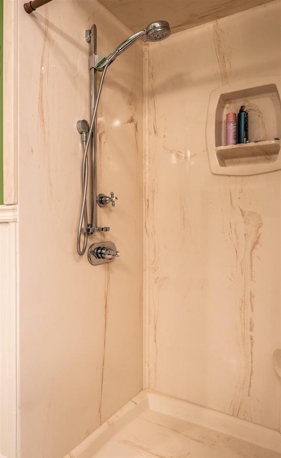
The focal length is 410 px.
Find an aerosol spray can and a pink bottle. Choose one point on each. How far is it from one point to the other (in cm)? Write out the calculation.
Aerosol spray can: pixel (242, 125), depth ≈ 182.5 cm
Pink bottle: pixel (231, 129), depth ≈ 185.5 cm
Gap in the image plane ≈ 4.3 cm
Depth gap = 185.5 − 182.5 = 3.0 cm
Distance = √(gap in the image plane² + depth gap²) = √(4.3² + 3.0²) = 5.2 cm
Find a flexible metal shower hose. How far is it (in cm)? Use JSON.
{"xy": [85, 174], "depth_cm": 164.3}
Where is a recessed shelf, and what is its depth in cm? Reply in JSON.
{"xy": [248, 153], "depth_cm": 185.1}
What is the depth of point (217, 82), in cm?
193.8
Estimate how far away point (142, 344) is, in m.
2.148
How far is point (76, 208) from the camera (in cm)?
166.7
